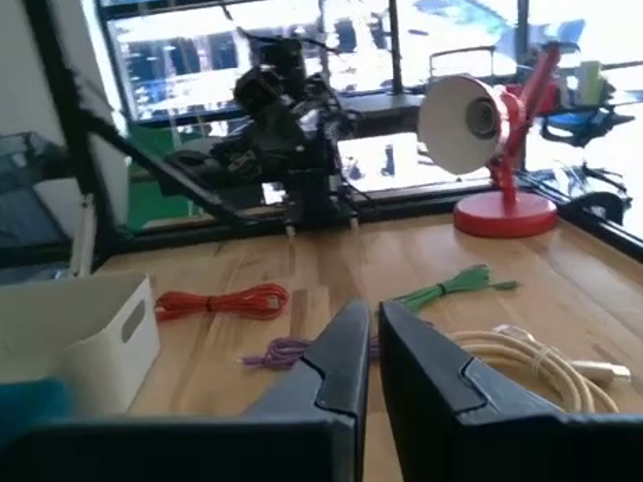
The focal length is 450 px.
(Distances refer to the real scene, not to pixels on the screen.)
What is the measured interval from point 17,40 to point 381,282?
2535 mm

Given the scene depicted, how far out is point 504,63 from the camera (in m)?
3.276

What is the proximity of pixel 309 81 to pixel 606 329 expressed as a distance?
432 millimetres

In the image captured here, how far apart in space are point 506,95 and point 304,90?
27.1 cm

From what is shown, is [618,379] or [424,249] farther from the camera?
[424,249]

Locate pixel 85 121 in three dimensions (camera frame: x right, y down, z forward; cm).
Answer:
(-36.0, -18.3, 69.2)

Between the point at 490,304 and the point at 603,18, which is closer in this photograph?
the point at 490,304

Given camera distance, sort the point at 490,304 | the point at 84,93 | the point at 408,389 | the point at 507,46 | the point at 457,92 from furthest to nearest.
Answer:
the point at 507,46 → the point at 84,93 → the point at 457,92 → the point at 490,304 → the point at 408,389

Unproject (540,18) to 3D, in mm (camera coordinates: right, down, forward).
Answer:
(1631, -1651, 3259)

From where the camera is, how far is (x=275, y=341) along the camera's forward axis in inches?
16.51

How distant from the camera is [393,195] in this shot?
0.825m

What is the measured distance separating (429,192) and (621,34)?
355.5cm

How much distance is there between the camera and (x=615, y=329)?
0.393 m

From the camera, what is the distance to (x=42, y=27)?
64.2cm

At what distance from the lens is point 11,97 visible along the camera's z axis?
234.9 centimetres

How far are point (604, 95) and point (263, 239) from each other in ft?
7.422

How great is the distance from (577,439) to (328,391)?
1.39 inches

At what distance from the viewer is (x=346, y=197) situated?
2.523 ft

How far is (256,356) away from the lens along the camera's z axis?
1.420ft

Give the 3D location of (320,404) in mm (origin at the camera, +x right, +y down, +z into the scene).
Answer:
(0, 22, 60)

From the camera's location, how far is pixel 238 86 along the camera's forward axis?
57.8 cm

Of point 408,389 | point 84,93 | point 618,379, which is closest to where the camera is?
point 408,389

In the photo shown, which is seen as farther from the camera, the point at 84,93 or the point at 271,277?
the point at 84,93
